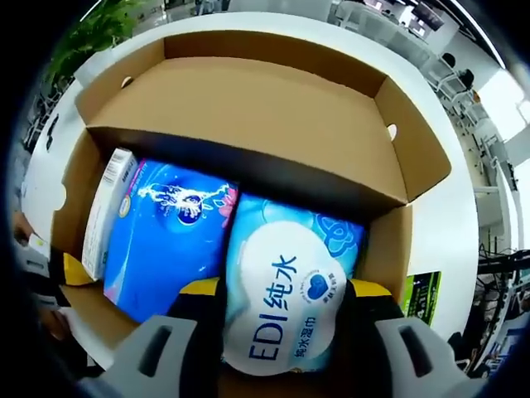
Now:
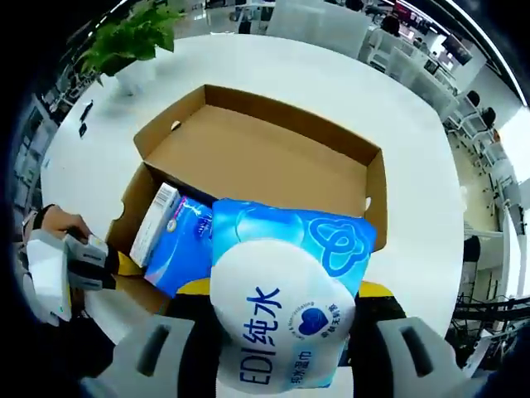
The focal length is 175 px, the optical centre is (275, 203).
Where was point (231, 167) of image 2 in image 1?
[200, 99]
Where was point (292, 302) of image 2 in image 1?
moved
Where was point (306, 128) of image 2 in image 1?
[294, 58]
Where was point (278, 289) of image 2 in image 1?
moved
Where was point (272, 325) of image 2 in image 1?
moved
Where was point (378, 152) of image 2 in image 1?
[384, 79]
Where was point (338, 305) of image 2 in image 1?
moved
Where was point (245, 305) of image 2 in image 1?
moved
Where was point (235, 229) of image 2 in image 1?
moved
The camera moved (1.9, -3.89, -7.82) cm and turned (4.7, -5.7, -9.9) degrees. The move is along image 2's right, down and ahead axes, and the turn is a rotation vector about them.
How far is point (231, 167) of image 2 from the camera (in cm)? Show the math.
In image 1: (200, 99)
Lens distortion: too large to triangulate
Depth by eye ~ 20.1 cm
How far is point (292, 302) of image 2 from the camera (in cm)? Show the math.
In image 1: it moved, so can't triangulate
Depth by eye ~ 7.0 cm
